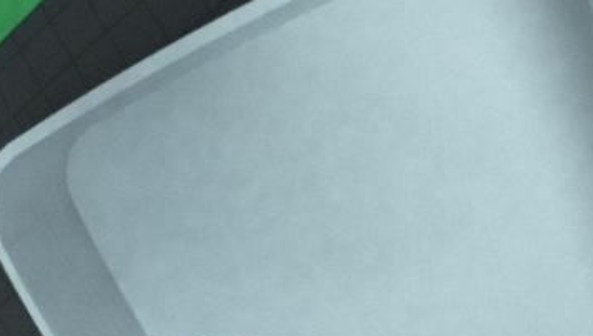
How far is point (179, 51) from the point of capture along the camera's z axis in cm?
19.0

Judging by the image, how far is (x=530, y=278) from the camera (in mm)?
238

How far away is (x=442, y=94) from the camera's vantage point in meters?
0.23

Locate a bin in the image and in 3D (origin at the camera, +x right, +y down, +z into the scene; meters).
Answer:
(395, 236), at (0.040, 0.028, 0.247)

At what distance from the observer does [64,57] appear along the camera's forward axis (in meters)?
0.27
